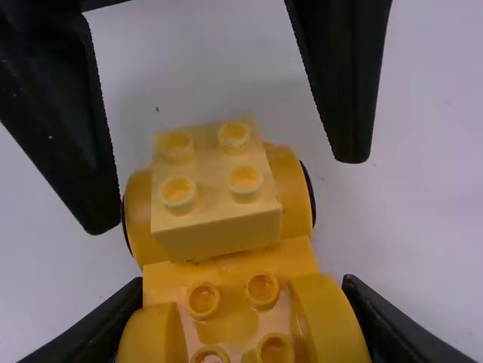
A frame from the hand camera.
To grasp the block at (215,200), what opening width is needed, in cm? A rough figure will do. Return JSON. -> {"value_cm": 3}
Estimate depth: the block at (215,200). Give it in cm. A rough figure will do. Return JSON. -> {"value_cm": 8}
